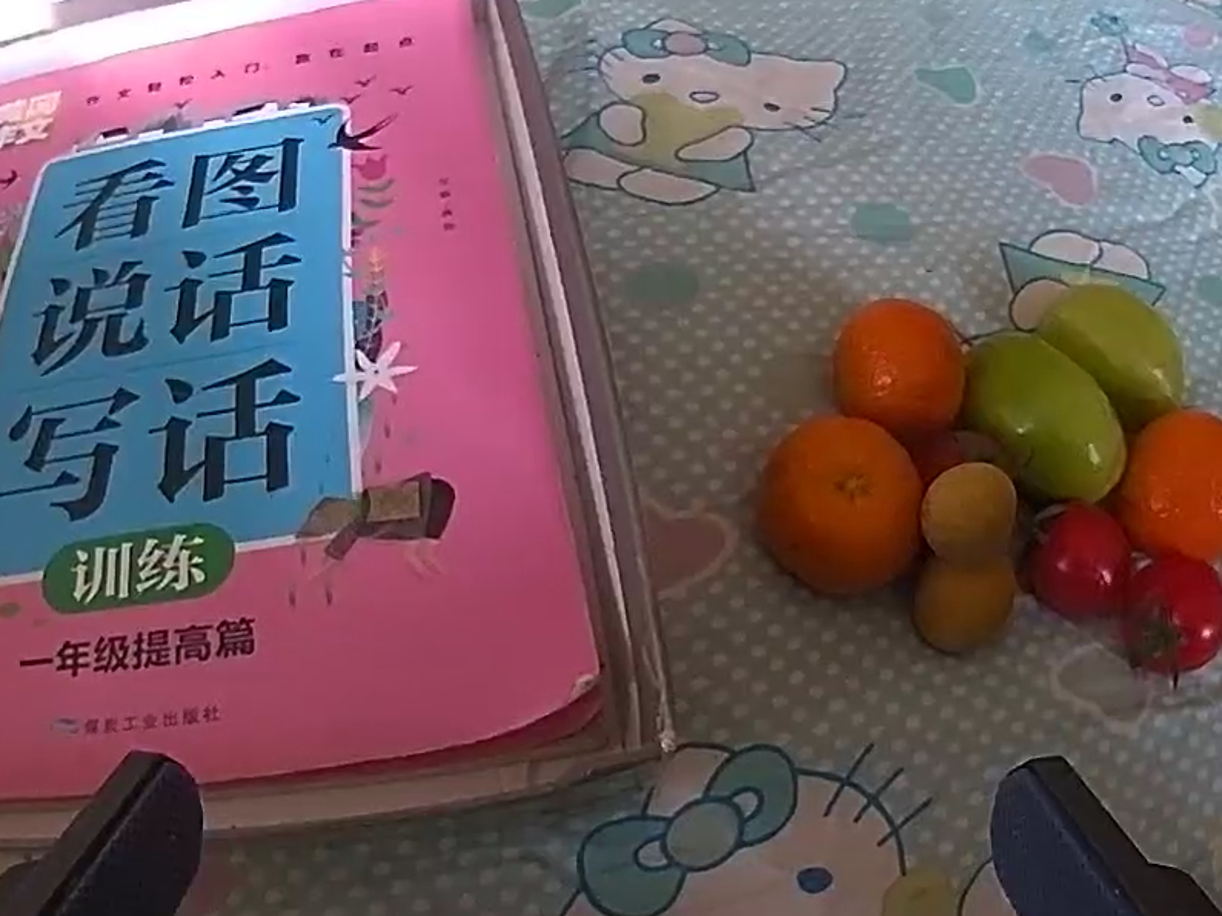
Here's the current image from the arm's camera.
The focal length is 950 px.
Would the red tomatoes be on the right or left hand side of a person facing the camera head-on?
left
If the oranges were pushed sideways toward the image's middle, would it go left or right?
left
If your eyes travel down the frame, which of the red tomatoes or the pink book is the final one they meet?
the red tomatoes
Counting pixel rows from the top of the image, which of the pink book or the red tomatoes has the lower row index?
the pink book
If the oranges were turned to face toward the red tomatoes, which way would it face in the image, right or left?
right
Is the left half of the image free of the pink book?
no
